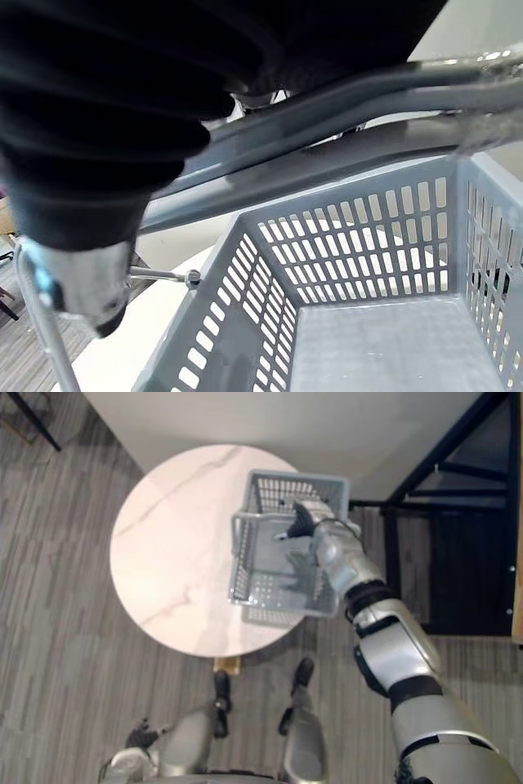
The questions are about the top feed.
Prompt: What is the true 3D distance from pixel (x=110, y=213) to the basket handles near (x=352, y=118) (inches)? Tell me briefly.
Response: From pixel (x=110, y=213) to the basket handles near (x=352, y=118) it is 3.0in.

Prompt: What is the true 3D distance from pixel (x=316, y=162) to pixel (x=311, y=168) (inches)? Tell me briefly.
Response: From pixel (x=316, y=162) to pixel (x=311, y=168) it is 0.1in.

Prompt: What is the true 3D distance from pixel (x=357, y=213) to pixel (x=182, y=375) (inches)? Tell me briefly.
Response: From pixel (x=357, y=213) to pixel (x=182, y=375) it is 9.2in.

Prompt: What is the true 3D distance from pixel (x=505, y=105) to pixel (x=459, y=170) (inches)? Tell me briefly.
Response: From pixel (x=505, y=105) to pixel (x=459, y=170) it is 8.4in.

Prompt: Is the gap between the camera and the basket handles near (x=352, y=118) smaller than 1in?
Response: no

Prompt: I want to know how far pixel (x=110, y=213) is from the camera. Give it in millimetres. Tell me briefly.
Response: From the lens, pixel (x=110, y=213) is about 68mm away.

